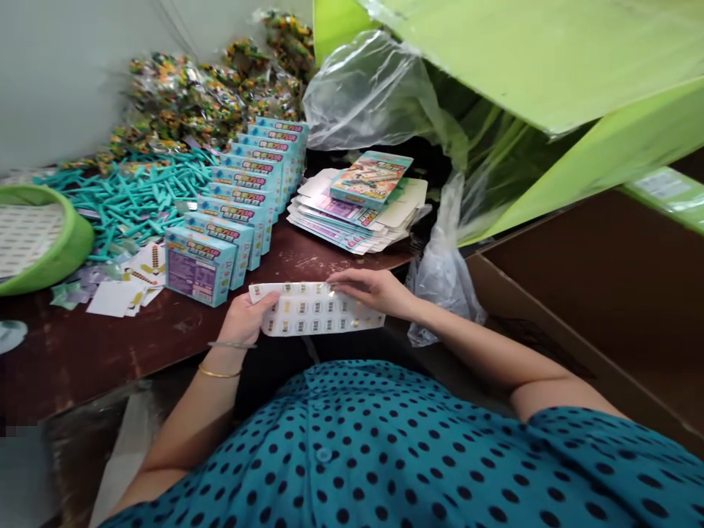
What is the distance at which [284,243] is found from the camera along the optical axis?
54.4 cm

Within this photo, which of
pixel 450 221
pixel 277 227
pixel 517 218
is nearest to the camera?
pixel 517 218

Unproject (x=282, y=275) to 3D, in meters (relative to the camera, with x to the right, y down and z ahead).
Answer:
(-0.160, 0.035, 0.508)

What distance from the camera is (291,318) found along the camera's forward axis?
33.5cm

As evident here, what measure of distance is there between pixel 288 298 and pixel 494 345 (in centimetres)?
28.7

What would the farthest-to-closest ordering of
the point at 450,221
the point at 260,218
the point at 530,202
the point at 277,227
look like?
the point at 277,227 → the point at 450,221 → the point at 260,218 → the point at 530,202

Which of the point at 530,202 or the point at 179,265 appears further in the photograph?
the point at 179,265

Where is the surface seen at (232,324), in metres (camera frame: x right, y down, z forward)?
(-0.166, 0.110, 0.298)

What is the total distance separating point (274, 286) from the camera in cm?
33.4

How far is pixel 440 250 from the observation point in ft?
1.630

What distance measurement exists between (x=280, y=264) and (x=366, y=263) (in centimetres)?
20.0

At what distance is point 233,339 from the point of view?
0.296 meters

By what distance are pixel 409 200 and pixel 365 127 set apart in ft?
0.783

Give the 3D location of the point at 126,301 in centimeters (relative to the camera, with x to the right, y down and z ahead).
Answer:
(-49.4, 10.9, 44.0)

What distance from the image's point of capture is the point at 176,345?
0.419 meters

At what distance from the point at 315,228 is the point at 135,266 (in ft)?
1.414

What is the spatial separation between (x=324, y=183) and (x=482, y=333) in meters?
0.523

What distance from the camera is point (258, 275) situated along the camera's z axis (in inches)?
19.94

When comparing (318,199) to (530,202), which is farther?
(318,199)

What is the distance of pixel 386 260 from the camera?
0.548 metres

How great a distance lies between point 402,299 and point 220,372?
28.3cm

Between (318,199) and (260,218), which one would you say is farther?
(318,199)

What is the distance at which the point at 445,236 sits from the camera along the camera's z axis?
1.648ft
